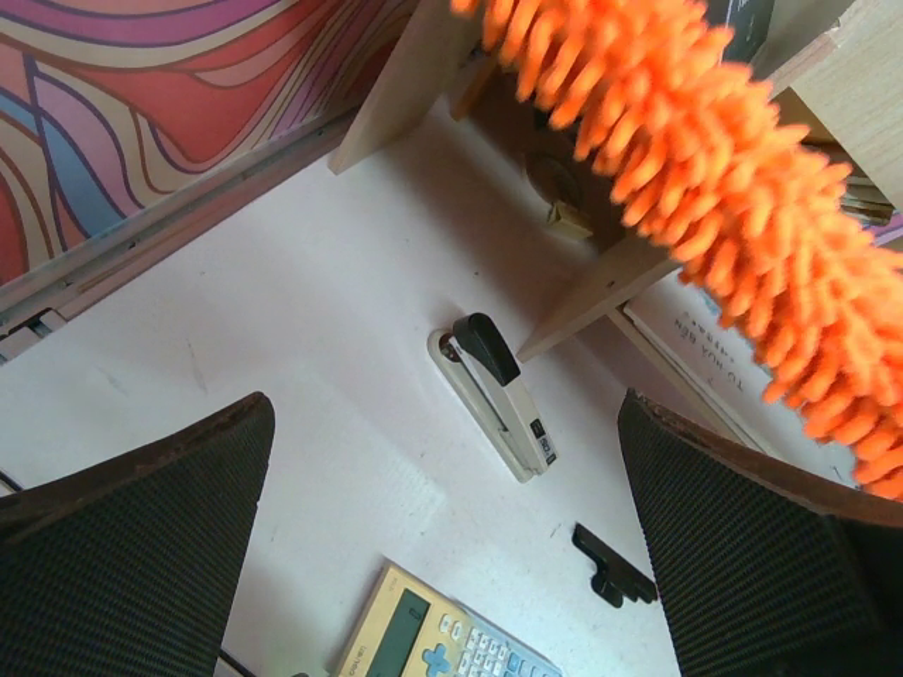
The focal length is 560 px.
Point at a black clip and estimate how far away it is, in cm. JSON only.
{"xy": [615, 581], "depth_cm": 47.2}
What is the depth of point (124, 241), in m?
0.442
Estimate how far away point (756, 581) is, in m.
0.082
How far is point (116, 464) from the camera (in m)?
0.094
